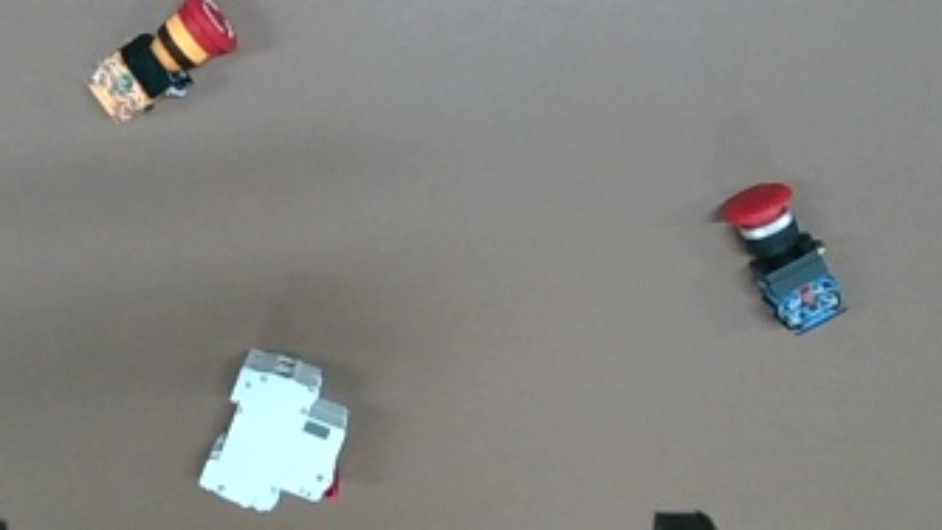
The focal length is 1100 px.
The white moulded circuit breaker: how wide? Reply in plain English.
Side to side, the width of the white moulded circuit breaker is about 6.4 centimeters.
Tell me the distance from the camera to the white moulded circuit breaker. Reply in plain English.
Looking through the camera, the white moulded circuit breaker is about 59.2 centimeters away.
